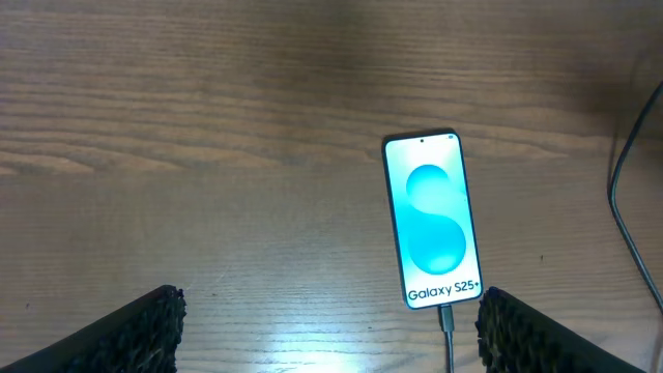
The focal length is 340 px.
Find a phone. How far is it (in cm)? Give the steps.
Pixel: (422, 154)
Opposite edges: (419, 132), (444, 303)
Size in the image = √((444 - 419)² + (303 - 132)²) = 173 px
True size ≈ 16.1 cm
Distance = focal length × true size / size in the image = 340 × 16.1 / 173 = 31.6 cm
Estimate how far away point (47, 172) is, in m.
0.284
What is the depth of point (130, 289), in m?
0.287
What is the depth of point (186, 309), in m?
0.291
